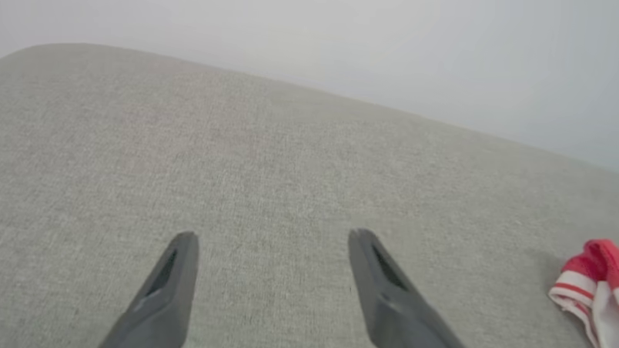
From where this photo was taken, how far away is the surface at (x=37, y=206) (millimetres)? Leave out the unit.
190
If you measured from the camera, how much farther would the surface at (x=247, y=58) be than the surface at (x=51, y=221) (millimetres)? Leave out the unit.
314
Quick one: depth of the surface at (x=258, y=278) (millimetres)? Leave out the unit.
191
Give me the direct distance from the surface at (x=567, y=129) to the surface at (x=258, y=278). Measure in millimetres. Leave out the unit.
592
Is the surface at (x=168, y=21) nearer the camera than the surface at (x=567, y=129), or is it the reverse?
surface at (x=168, y=21)
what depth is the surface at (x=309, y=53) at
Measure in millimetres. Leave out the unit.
504
